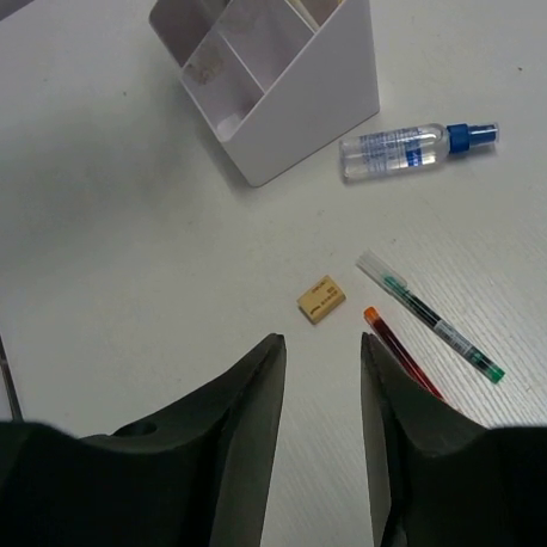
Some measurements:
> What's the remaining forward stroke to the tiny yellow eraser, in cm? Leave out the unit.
14.7
